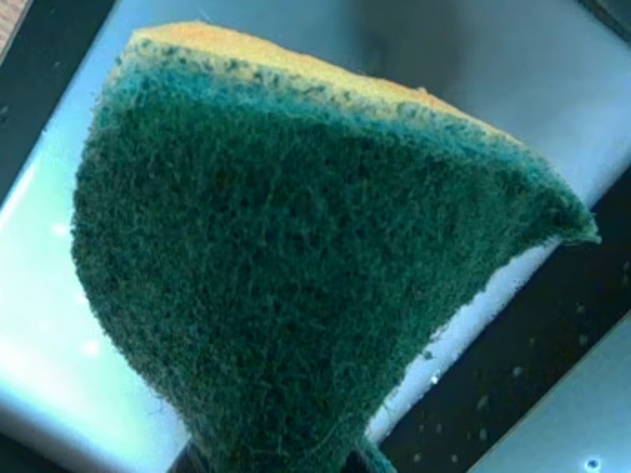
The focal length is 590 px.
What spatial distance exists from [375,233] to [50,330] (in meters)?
0.190

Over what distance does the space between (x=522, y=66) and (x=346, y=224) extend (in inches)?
5.99

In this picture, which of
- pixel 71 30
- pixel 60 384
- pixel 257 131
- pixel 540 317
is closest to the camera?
pixel 257 131

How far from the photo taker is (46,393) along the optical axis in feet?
0.748

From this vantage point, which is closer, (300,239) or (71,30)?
(300,239)

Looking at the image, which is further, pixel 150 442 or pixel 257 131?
pixel 150 442

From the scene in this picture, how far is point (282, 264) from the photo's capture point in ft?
0.216

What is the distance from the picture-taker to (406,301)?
0.071 metres

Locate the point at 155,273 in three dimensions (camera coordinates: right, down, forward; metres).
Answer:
(-0.019, 0.004, 0.069)

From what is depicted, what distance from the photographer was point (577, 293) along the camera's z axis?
0.653 feet

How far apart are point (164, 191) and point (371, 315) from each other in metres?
0.028

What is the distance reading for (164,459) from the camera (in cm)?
24.0

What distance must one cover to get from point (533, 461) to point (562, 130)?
0.133 m

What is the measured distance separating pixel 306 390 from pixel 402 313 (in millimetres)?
14

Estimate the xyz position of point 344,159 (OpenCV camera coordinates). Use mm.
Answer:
(3, -8, 65)

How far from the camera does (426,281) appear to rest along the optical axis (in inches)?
2.80

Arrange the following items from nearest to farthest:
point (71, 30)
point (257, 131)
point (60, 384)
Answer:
point (257, 131) → point (71, 30) → point (60, 384)

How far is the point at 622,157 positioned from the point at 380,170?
0.170m

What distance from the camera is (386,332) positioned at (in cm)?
7.0

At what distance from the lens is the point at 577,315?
0.194m

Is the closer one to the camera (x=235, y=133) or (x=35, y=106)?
(x=235, y=133)

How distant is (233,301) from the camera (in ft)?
0.220

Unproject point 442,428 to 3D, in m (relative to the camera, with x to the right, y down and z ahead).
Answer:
(0.045, 0.069, 0.217)
